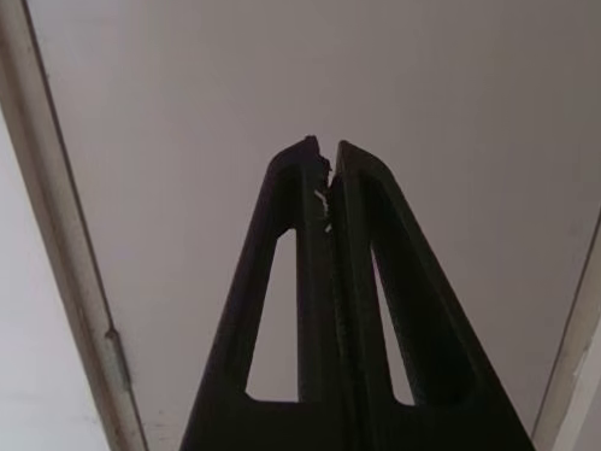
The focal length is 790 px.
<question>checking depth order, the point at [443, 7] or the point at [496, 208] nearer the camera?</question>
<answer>the point at [443, 7]</answer>
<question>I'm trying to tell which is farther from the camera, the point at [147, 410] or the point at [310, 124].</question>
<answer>I think the point at [147, 410].</answer>
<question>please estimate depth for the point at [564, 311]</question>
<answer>Roughly 0.849 m from the viewpoint.</answer>
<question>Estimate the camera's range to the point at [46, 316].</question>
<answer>About 0.800 m.</answer>
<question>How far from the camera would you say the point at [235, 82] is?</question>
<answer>Around 0.654 m.</answer>
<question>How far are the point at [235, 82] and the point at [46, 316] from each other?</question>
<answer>roughly 0.333 m</answer>
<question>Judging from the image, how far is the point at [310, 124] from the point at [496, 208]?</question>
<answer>Roughly 0.203 m.</answer>
